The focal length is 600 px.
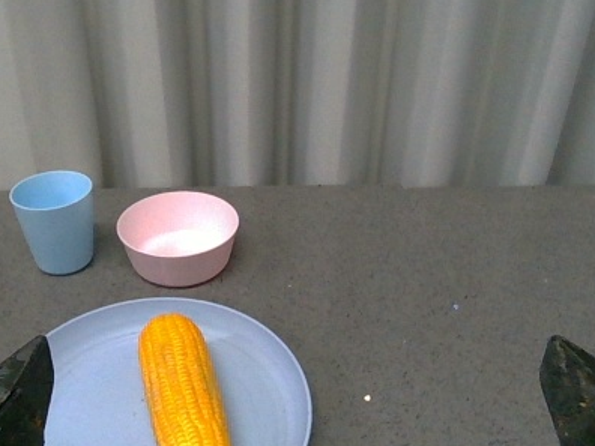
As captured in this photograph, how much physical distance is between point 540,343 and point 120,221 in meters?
0.394

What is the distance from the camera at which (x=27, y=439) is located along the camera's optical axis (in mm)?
85

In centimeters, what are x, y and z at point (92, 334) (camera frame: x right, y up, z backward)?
(-16.5, -9.0, -46.9)

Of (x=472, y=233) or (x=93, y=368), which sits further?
(x=472, y=233)

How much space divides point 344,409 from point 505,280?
23.5cm

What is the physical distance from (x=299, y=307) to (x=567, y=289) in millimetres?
254

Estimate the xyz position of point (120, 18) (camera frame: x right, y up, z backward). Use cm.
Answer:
(-19.3, 22.4, -63.6)

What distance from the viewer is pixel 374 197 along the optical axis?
0.730m

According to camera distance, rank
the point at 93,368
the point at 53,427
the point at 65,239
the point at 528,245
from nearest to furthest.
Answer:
the point at 53,427, the point at 93,368, the point at 65,239, the point at 528,245

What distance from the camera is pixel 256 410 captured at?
42.6cm

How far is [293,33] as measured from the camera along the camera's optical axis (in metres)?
0.692

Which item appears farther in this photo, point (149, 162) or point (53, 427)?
point (149, 162)

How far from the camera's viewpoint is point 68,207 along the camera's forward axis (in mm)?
529

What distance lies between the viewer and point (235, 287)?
1.846 feet

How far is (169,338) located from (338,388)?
0.135 meters

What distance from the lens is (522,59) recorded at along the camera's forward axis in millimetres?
722

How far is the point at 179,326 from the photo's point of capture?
0.443 meters

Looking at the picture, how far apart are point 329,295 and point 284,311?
4.9cm

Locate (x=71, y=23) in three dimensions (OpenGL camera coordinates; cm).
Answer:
(-24.9, 22.1, -63.4)

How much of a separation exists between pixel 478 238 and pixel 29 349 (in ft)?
2.022

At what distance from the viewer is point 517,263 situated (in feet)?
2.033

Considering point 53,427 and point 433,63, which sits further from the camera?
point 433,63

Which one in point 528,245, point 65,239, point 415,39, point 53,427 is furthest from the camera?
point 415,39
